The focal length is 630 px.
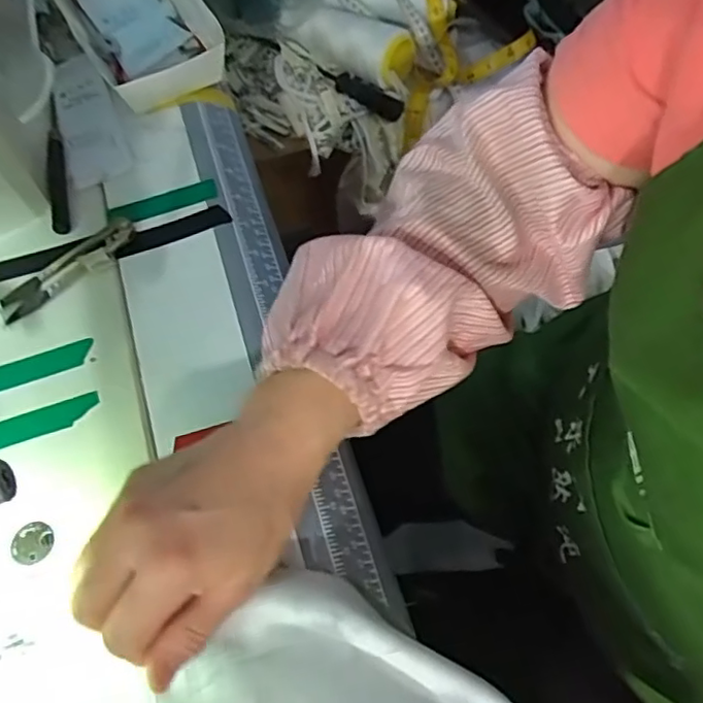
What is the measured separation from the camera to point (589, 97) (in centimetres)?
27.5

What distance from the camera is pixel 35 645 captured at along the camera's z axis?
310 millimetres

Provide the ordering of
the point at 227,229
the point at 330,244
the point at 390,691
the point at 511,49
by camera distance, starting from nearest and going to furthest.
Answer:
the point at 390,691
the point at 330,244
the point at 227,229
the point at 511,49

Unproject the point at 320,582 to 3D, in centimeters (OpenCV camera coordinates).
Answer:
(-1.5, 11.2, 30.4)

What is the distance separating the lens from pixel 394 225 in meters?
0.330

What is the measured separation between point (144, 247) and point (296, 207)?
0.384 m

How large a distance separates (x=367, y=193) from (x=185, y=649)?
1.921 ft

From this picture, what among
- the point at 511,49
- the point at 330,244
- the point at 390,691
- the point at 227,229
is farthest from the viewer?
the point at 511,49

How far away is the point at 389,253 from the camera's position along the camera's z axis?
309mm

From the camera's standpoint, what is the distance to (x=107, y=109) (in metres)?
0.467

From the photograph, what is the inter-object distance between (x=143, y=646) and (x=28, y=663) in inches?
3.33

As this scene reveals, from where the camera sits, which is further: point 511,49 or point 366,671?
point 511,49

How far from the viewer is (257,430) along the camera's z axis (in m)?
0.299

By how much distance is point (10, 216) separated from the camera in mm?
411

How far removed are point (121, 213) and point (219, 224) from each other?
69mm

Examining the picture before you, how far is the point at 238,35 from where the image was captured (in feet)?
2.403

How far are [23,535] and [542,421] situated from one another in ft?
1.187

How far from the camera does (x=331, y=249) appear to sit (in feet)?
1.086

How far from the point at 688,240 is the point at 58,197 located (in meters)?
0.389

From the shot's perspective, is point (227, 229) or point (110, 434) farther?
point (227, 229)

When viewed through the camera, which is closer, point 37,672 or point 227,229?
point 37,672

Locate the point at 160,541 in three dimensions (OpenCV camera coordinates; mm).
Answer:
(-79, 79, 259)

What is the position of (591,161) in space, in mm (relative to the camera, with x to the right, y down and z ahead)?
(113, -90, 296)
